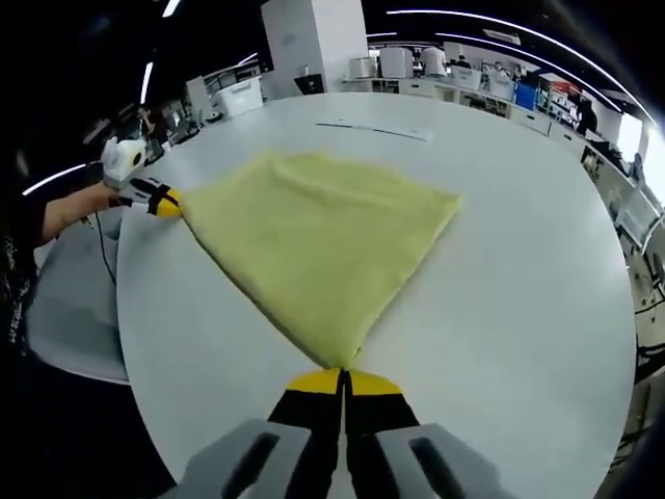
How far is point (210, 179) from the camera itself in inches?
14.20

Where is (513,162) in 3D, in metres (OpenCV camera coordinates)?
(0.321, -0.195, 0.277)

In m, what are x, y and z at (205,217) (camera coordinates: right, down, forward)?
(-0.192, -0.070, 0.262)

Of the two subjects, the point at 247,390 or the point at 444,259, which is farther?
the point at 444,259

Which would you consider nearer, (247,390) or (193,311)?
(247,390)

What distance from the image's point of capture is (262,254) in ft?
0.641

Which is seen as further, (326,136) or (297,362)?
(326,136)

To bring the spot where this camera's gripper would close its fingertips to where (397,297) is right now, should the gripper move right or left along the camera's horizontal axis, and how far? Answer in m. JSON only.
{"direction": "right", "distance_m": 0.029}

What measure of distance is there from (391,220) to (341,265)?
0.069 meters

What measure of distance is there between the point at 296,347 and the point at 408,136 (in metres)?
0.406

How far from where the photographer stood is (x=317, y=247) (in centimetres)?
19.0

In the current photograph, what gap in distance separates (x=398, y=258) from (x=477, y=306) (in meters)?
0.073

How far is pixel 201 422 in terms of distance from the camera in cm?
10.6

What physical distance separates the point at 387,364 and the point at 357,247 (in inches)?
3.83

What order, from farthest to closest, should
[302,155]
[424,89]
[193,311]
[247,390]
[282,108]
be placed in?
[424,89], [282,108], [302,155], [193,311], [247,390]

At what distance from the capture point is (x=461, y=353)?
0.120m

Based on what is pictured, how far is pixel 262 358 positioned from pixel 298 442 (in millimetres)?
99

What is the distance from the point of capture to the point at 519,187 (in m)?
0.226

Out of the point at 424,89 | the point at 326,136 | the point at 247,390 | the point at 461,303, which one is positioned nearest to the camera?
the point at 247,390

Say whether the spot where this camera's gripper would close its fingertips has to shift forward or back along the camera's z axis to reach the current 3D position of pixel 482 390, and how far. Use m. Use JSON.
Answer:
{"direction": "back", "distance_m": 0.026}

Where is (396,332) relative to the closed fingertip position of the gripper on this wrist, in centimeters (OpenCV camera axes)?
(2.6, -1.2, 1.0)

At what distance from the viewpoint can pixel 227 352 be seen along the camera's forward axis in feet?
0.462

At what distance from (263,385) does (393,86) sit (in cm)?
432.6

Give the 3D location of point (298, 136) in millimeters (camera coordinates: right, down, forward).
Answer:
(-95, -294, 424)

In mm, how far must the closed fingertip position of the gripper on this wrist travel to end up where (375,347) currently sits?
13

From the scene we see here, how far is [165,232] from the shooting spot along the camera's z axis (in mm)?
268

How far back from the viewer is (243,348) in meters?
0.142
